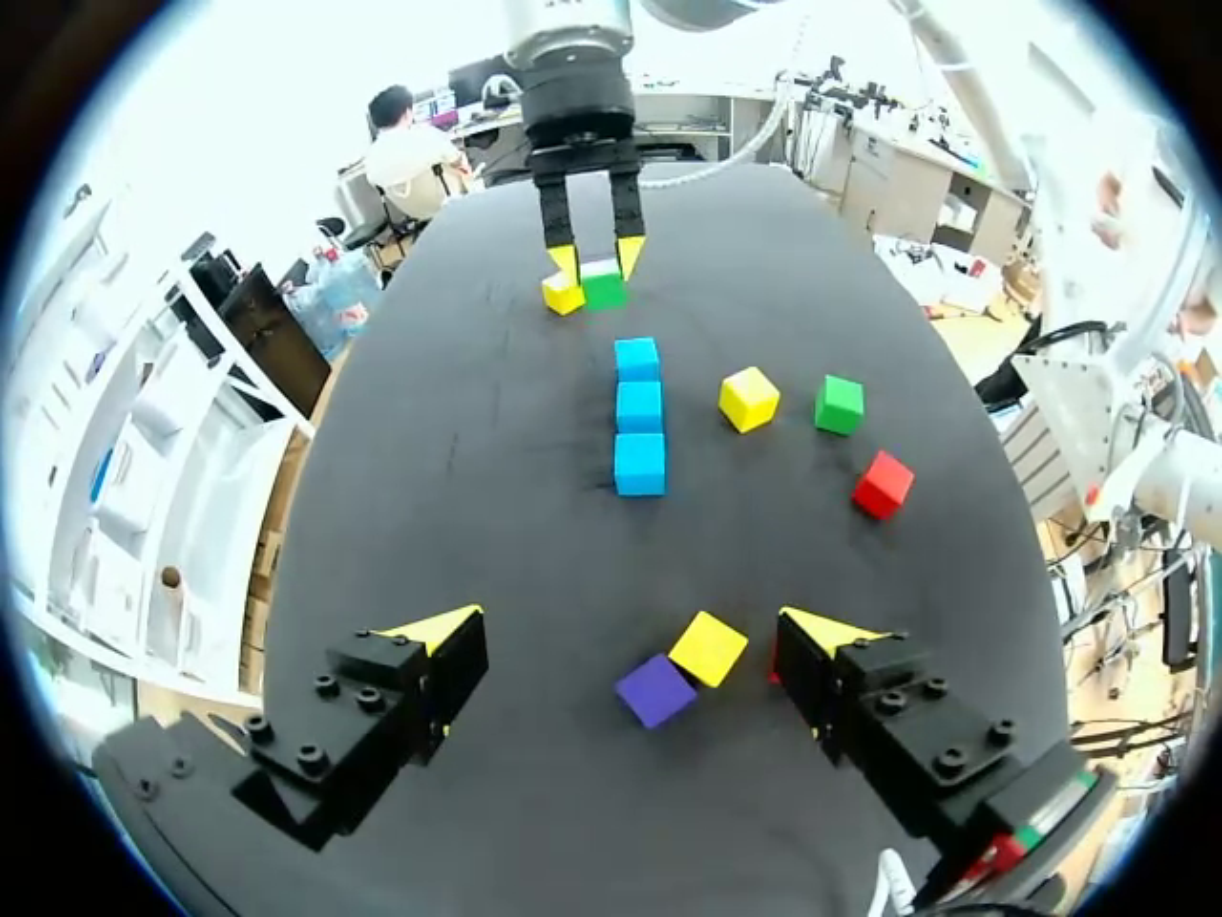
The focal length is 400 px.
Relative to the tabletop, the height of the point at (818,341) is 0.0 cm.
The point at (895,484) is 2.9 cm above the tabletop.
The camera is 23.9 cm above the tabletop.
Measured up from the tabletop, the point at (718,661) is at 3.0 cm.
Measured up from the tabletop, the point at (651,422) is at 2.1 cm.
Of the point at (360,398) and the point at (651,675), the point at (651,675) is higher.
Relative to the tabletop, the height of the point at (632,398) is 2.8 cm.
